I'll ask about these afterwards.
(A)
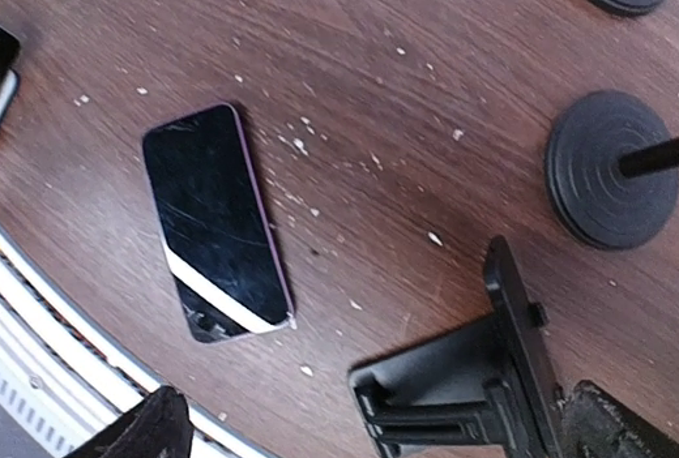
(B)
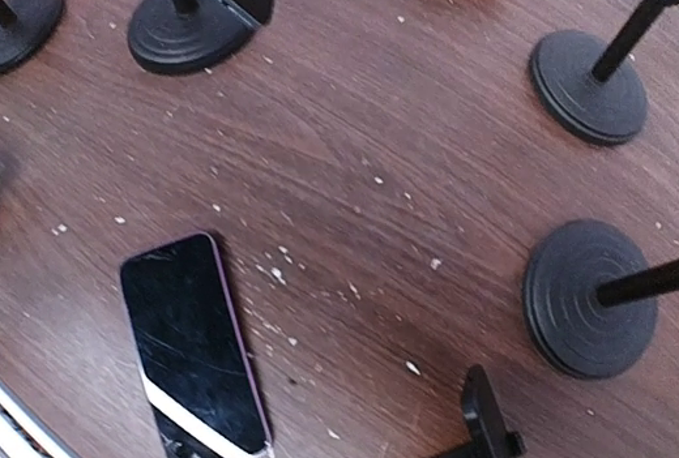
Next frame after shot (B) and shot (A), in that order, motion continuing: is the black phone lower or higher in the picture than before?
higher
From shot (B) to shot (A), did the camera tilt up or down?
down
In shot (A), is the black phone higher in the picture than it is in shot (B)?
yes
